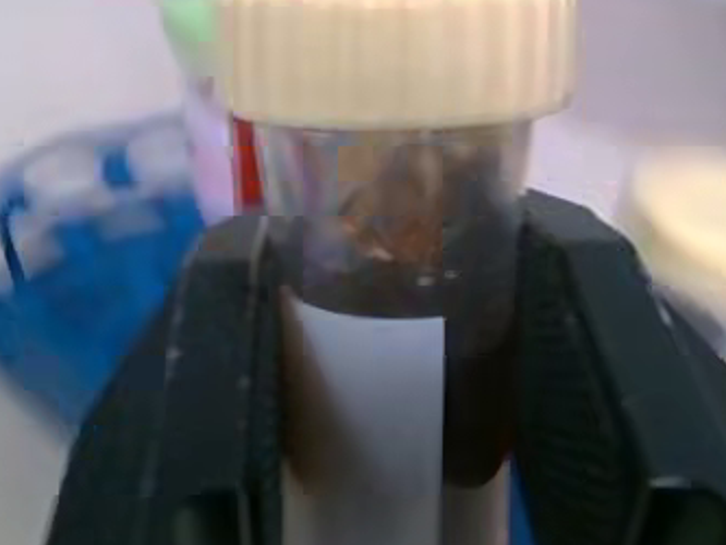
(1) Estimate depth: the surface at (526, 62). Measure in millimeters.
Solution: 70 millimeters.
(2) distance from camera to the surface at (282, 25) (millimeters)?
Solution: 69 millimeters.
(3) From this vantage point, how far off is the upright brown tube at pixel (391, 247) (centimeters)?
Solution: 7.4 centimeters.
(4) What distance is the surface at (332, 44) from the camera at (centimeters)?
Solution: 6.7 centimeters.
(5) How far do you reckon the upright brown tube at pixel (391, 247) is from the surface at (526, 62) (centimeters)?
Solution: 1.9 centimeters.
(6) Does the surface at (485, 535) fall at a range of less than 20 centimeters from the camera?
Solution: Yes.
